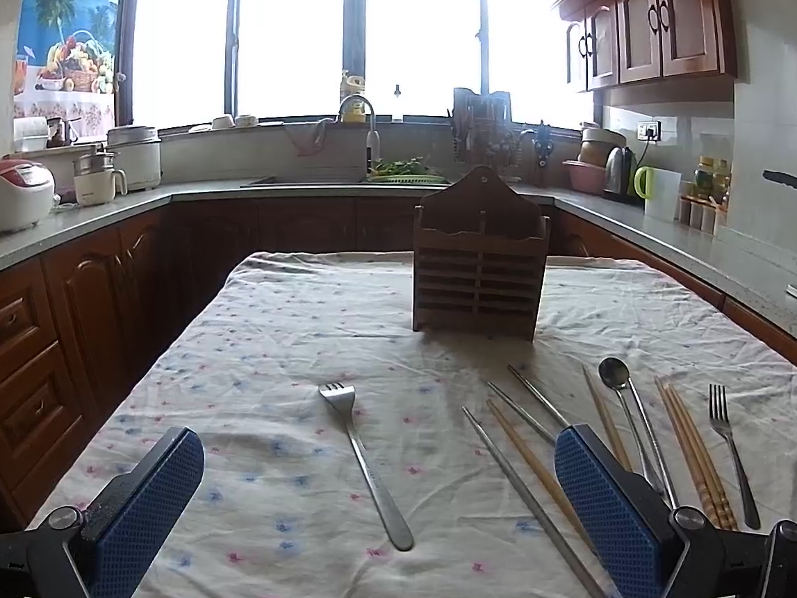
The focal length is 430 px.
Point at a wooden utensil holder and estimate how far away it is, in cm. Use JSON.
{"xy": [483, 243], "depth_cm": 44.0}
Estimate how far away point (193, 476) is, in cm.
9.9
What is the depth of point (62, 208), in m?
1.27
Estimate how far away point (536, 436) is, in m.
0.31
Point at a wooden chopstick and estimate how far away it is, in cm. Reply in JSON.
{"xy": [598, 400], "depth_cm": 34.2}
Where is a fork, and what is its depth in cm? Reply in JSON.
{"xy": [340, 396], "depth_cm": 34.0}
